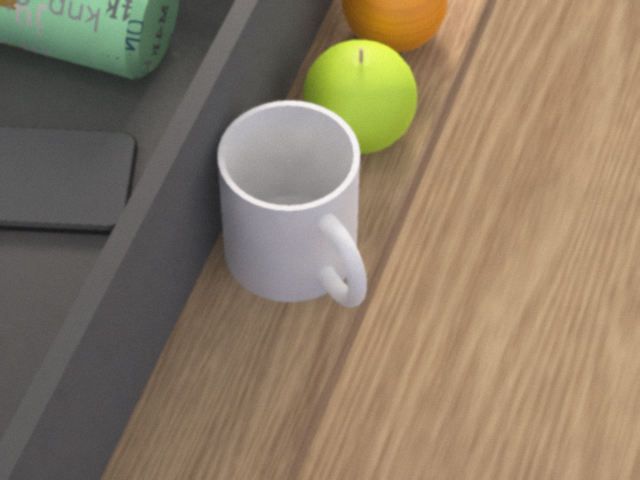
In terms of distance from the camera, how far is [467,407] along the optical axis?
1905mm

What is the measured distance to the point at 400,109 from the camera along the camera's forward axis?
0.989 meters

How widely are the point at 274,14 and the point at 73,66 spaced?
0.503 ft

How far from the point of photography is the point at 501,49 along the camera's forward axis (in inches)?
87.44

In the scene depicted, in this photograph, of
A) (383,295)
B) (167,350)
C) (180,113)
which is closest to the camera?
(180,113)

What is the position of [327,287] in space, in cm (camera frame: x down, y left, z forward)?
(2.5, -0.4, 94.1)

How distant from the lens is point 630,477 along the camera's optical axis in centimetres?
185.4

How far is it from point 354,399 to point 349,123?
3.141 feet

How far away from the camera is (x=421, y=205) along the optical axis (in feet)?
6.794

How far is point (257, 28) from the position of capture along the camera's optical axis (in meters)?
0.947

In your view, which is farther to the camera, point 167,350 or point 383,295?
point 383,295

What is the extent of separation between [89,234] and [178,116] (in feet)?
0.425

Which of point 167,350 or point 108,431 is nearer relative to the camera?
point 108,431

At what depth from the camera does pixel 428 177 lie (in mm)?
2096

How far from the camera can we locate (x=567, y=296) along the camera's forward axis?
199.3 cm

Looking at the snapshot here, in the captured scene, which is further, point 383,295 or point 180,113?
point 383,295

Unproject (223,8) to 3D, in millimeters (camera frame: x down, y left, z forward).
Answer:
(-144, 60, 1090)

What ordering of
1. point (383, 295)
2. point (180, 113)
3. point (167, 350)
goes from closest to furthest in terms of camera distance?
point (180, 113) → point (167, 350) → point (383, 295)

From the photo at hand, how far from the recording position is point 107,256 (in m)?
0.831

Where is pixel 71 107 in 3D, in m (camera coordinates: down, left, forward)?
(-0.079, 0.147, 1.041)

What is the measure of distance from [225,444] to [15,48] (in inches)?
12.10

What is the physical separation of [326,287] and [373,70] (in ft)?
0.427

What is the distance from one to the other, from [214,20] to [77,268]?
0.201 m
